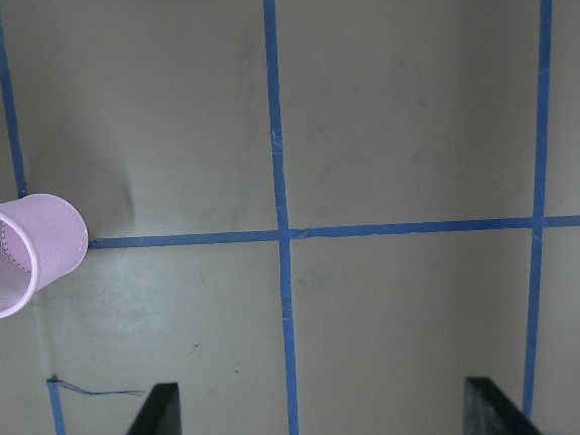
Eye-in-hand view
### depth of the cup at (15, 252)
(in inches)
about 17.8 inches

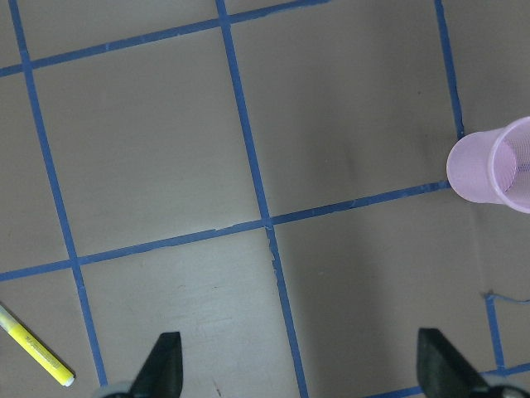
### depth of the cup at (492, 165)
(in inches)
about 13.9 inches

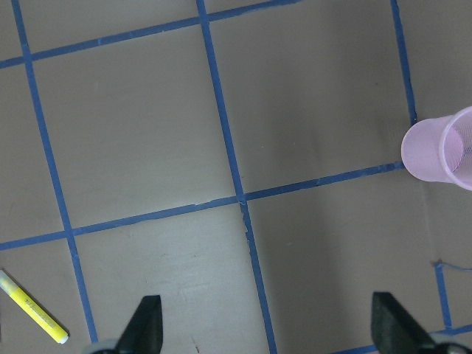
### depth of the cup at (443, 151)
(in inches)
about 13.9 inches

